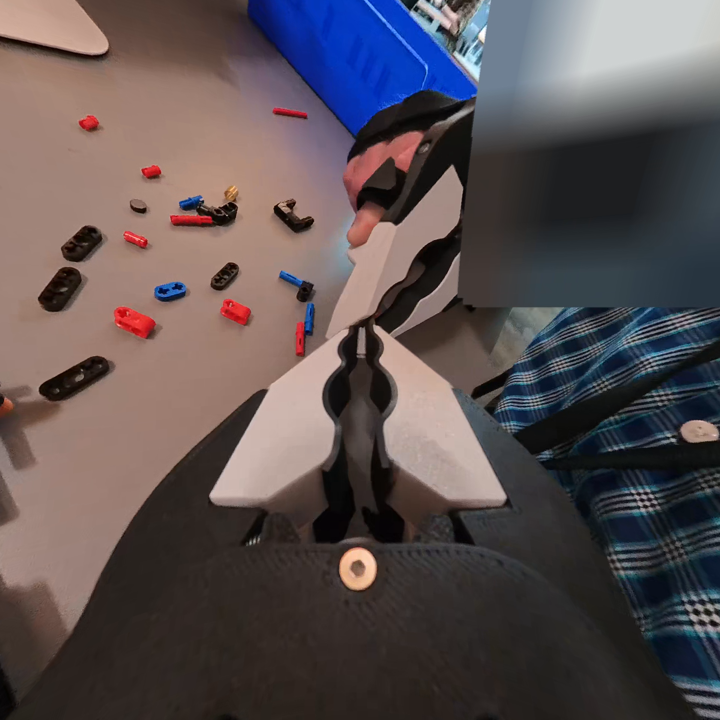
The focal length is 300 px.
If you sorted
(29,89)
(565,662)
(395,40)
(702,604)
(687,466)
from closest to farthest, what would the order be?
(565,662)
(702,604)
(687,466)
(29,89)
(395,40)

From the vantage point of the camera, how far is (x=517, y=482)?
6.7cm

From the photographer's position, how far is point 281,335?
0.612ft

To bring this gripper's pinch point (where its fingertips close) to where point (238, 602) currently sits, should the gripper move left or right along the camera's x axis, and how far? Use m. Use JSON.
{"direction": "left", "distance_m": 0.018}

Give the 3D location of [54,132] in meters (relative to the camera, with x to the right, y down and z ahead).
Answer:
(-0.174, -0.130, 0.172)

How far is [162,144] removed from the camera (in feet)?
0.692

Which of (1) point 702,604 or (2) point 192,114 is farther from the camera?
(2) point 192,114

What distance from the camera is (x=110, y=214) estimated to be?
166 millimetres

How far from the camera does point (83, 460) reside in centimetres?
11.3

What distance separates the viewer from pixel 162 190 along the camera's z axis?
0.630ft

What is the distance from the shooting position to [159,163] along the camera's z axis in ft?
0.661

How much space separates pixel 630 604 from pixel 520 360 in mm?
156

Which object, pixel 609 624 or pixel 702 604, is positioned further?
pixel 702 604

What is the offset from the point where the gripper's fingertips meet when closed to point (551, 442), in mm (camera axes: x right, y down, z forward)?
(105, 61, 14)

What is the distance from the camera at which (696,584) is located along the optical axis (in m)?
0.101

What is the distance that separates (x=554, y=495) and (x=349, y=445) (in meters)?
0.122

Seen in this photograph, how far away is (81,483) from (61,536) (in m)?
0.017

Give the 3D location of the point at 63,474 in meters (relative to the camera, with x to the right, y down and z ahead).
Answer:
(-0.107, 0.041, 0.109)

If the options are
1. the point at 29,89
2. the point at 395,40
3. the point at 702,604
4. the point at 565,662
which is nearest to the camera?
the point at 565,662

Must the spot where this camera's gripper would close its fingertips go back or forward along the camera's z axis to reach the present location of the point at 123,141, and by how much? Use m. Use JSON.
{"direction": "forward", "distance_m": 0.044}

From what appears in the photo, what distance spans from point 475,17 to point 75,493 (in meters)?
4.461

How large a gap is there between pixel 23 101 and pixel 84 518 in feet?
0.766

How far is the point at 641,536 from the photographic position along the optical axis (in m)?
0.121

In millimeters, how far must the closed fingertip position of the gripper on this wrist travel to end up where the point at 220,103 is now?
275

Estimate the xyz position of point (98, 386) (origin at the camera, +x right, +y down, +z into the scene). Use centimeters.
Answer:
(-10.9, 1.1, 12.6)

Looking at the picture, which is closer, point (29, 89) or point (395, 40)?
point (29, 89)

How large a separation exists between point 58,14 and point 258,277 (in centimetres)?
24.0
